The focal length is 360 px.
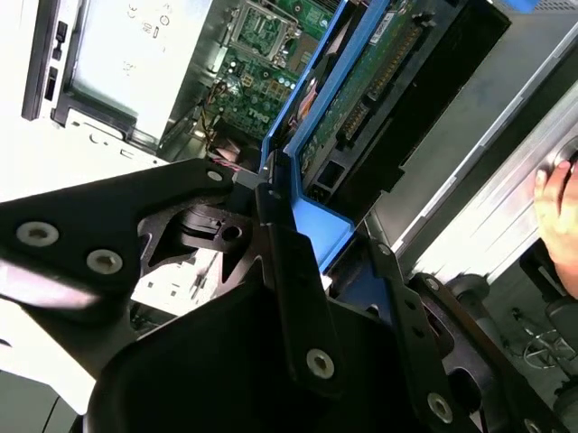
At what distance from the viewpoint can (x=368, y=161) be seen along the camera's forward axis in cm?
13.0

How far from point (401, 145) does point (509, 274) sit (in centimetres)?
169.8

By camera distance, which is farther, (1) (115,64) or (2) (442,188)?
(2) (442,188)

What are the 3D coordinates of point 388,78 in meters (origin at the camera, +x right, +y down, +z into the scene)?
(0.034, -0.046, 0.119)

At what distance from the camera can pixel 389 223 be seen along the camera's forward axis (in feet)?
1.31

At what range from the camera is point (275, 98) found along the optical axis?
0.42 metres

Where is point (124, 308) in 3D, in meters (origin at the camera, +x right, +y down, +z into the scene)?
(-0.032, 0.018, 0.069)

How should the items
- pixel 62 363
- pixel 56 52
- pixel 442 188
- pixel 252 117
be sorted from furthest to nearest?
1. pixel 252 117
2. pixel 442 188
3. pixel 56 52
4. pixel 62 363

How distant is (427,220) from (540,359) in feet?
6.22

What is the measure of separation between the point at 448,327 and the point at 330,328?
0.05 meters

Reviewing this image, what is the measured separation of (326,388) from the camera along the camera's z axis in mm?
62

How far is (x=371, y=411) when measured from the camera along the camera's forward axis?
0.07 m

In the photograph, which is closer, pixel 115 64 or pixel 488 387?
pixel 488 387

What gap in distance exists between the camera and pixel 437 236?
0.33 metres

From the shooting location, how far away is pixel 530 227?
0.53 metres

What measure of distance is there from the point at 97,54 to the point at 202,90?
153 millimetres

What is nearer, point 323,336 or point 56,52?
point 323,336

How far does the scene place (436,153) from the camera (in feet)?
1.24

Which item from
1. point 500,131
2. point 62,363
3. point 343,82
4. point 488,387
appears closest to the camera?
point 62,363

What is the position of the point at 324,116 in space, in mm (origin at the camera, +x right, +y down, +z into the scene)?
(16, -41, 151)

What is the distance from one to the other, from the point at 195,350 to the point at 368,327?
0.144 ft

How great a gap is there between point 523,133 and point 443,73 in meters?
0.21

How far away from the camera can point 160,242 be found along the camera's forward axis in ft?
0.33
